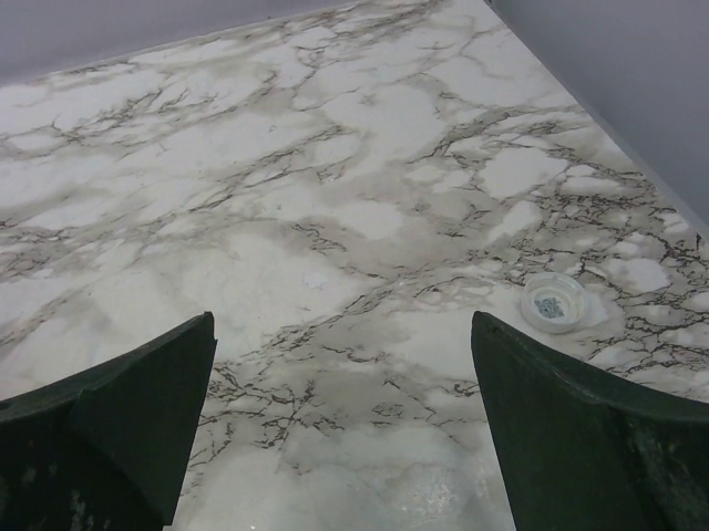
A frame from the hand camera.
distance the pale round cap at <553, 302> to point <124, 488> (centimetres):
20.6
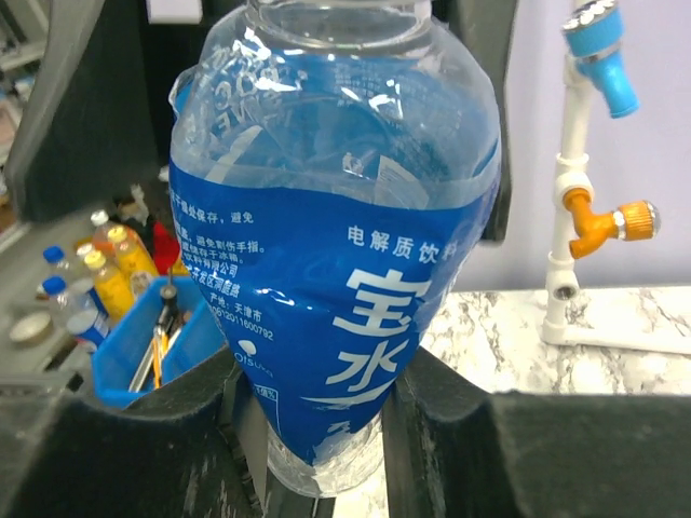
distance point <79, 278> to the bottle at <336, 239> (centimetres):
87.5
